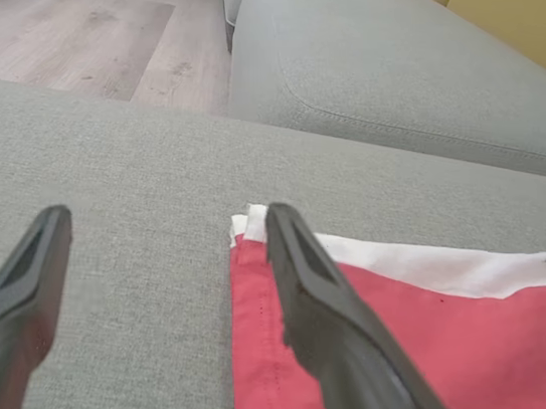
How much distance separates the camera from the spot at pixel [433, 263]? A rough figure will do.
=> Approximately 29 cm.
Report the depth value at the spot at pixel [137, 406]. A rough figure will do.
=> The depth is 19 cm.
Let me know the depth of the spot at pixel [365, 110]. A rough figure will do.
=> About 65 cm from the camera.
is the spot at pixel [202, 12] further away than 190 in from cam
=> No
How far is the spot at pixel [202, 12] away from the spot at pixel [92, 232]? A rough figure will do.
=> About 218 cm.
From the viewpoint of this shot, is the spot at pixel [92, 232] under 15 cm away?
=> No
